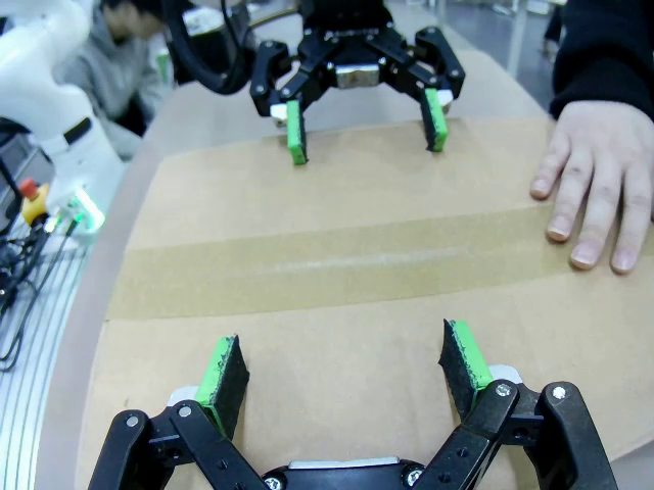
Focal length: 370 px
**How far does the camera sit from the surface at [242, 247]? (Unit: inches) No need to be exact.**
8 inches.

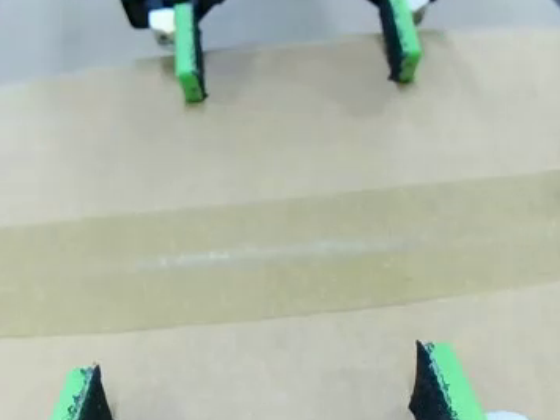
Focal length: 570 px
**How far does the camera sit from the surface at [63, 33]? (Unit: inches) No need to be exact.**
19 inches.

